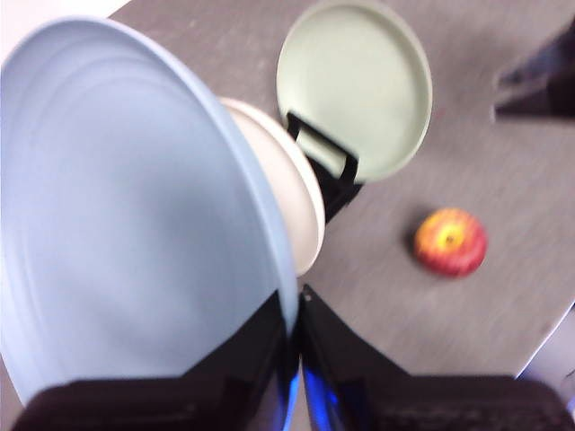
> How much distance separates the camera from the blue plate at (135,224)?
approx. 189 mm
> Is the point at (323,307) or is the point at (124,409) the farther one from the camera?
the point at (323,307)
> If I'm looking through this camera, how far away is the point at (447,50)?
approx. 593 mm
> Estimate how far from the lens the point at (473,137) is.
approx. 532 mm
